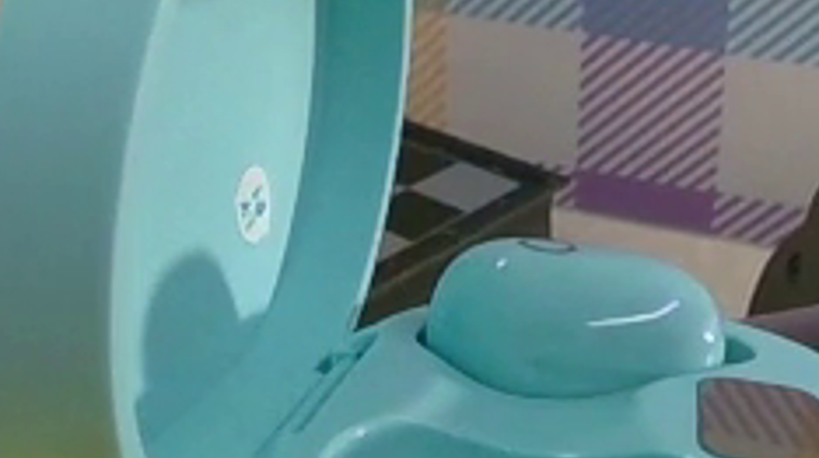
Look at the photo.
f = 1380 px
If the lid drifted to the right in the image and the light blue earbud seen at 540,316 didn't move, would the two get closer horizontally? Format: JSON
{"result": "yes"}
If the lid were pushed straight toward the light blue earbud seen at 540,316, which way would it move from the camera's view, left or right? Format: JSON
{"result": "right"}
